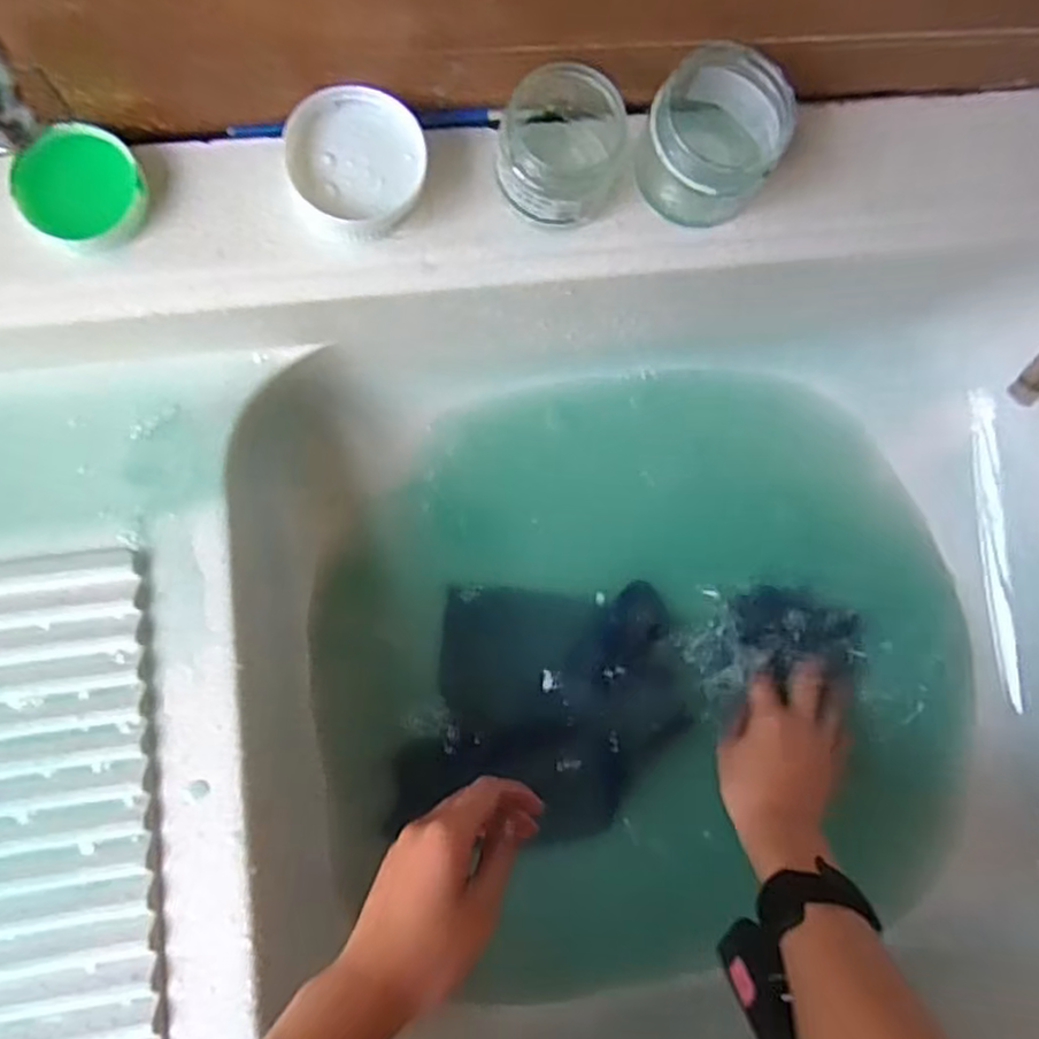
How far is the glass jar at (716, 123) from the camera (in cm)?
38.7
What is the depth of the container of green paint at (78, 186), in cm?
37.4
